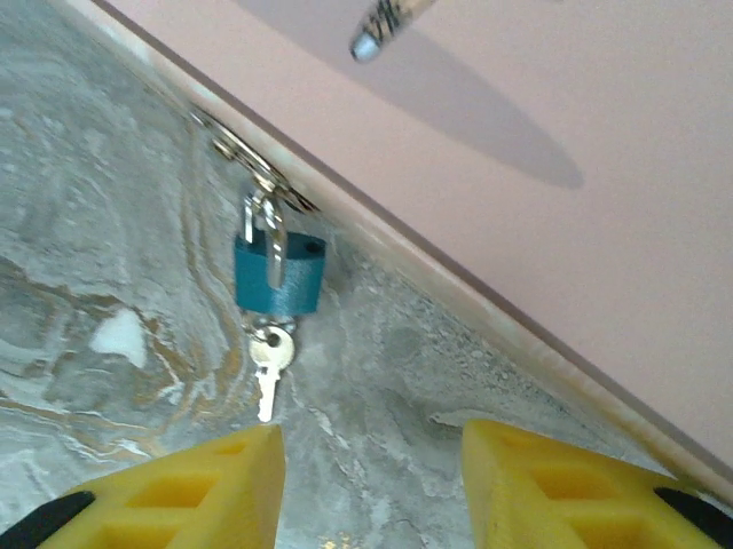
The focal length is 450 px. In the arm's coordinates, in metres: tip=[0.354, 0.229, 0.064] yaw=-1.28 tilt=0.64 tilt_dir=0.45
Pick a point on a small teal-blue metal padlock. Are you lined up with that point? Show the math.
Small teal-blue metal padlock: pixel (278, 263)
Where the gripper would land if it went straight down: (391, 416)
Offset right in the picture ≈ -0.027 m
Offset up in the picture ≈ 0.043 m
Picture right, in the arm's axes = (cos(yaw), sin(yaw)) = (cos(-1.28), sin(-1.28)) = (0.287, -0.958)
Picture up, in the arm's axes = (-sin(yaw), cos(yaw)) = (0.958, 0.287)
Move = offset right × picture right + offset up × picture up = -0.027 × (0.287, -0.958) + 0.043 × (0.958, 0.287) = (0.033, 0.038) m
New position = tip + move = (0.354, 0.229) + (0.033, 0.038) = (0.387, 0.267) m
Length of the move = √(0.033² + 0.038²) = 0.050 m
Lined up (within 0.02 m)? 0.050 ≥ 0.02, so no
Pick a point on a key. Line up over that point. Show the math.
Key: pixel (270, 351)
Where the gripper would land if it went straight down: (391, 416)
Offset right in the picture ≈ -0.039 m
Offset up in the picture ≈ 0.021 m
Picture right, in the arm's axes = (cos(yaw), sin(yaw)) = (cos(-1.28), sin(-1.28)) = (0.287, -0.958)
Picture up, in the arm's axes = (-sin(yaw), cos(yaw)) = (0.958, 0.287)
Move = offset right × picture right + offset up × picture up = -0.039 × (0.287, -0.958) + 0.021 × (0.958, 0.287) = (0.009, 0.043) m
New position = tip + move = (0.354, 0.229) + (0.009, 0.043) = (0.363, 0.272) m
Length of the move = √(0.009² + 0.043²) = 0.044 m
Lined up to begin with (within 0.02 m)? 0.044 ≥ 0.02, so no
